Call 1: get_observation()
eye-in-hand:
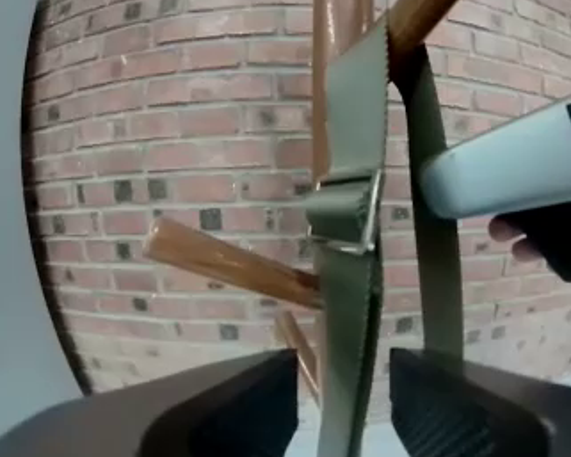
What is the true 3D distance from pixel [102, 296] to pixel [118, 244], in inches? ~5.5 inches
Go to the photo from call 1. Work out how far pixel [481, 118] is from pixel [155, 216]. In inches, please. ~25.6 inches
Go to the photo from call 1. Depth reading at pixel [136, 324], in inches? ~22.4 inches
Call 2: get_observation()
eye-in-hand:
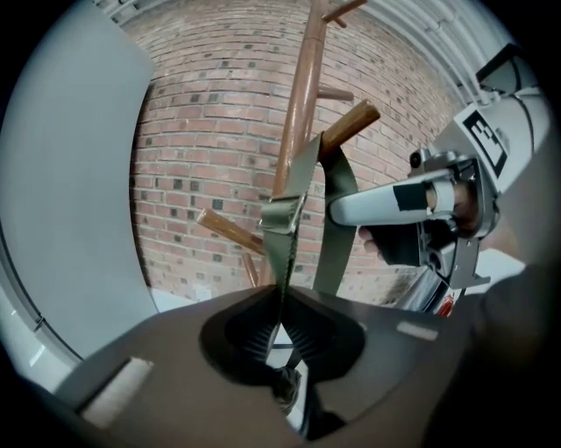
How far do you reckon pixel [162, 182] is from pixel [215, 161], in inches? ~9.9 inches
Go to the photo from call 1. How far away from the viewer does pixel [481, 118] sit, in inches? ~15.8 inches
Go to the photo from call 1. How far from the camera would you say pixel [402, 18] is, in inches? ~2.9 inches
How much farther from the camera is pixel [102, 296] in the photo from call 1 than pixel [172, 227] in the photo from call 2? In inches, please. 3.3 inches
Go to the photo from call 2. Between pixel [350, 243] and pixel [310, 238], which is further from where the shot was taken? Pixel [310, 238]
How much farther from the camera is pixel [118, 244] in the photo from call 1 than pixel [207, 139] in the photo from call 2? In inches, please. 5.1 inches
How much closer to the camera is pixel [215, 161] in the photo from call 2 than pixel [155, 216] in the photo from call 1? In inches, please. 3.1 inches
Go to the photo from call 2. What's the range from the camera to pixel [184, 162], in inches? ~16.3 inches
